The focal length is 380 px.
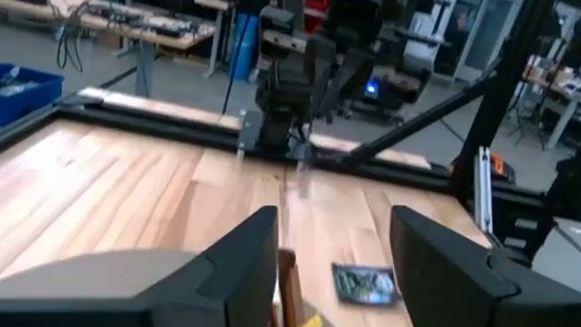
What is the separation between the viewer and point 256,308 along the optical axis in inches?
3.12

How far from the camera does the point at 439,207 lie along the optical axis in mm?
663

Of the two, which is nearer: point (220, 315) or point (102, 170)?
point (220, 315)

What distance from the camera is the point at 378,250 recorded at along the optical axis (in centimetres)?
50.5

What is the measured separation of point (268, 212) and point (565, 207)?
2.786ft

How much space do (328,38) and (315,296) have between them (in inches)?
10.42

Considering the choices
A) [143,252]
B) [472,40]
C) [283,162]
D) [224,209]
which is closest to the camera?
[143,252]

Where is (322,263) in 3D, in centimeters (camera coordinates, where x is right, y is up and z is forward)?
(3.8, -11.8, 45.4)

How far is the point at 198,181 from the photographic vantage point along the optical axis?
561 millimetres

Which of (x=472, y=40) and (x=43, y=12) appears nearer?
(x=43, y=12)

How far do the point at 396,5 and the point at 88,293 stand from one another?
1.260 ft

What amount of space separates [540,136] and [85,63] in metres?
4.926

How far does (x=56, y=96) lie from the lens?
2560 millimetres

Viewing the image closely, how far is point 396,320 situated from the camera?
396 millimetres

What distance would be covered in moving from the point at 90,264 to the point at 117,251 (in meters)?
0.029

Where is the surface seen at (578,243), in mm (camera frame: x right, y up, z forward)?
(2029, -565, 2628)

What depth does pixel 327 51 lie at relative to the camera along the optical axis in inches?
14.44

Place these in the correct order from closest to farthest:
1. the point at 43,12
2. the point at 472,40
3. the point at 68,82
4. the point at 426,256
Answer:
the point at 426,256
the point at 43,12
the point at 68,82
the point at 472,40

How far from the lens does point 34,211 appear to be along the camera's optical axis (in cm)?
42.5

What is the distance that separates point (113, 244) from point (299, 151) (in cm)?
36.4

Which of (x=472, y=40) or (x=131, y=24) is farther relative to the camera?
(x=472, y=40)

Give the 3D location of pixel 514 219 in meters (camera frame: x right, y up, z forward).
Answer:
(0.432, -0.109, 0.725)

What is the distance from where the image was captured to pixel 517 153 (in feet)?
11.763
